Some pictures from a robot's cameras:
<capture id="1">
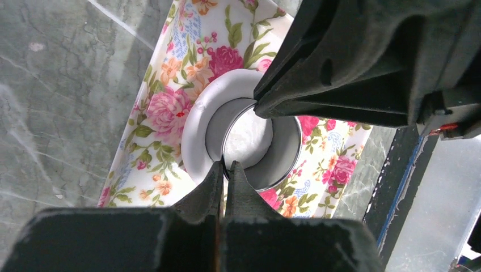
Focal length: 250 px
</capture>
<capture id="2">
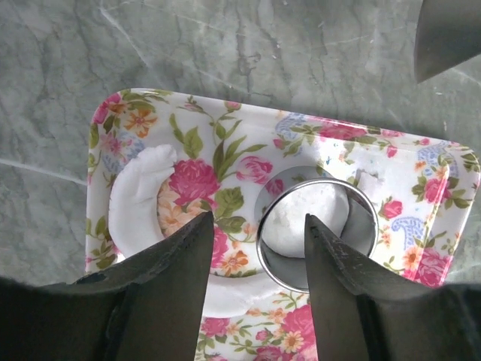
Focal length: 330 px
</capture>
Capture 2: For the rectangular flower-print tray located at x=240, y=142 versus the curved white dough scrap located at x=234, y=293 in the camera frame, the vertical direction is up.
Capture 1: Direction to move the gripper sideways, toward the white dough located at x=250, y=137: right.
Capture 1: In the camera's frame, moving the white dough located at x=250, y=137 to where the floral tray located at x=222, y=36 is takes 1.8cm left, 6.4cm up and 1.9cm back.
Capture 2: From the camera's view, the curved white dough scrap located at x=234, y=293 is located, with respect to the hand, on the left.
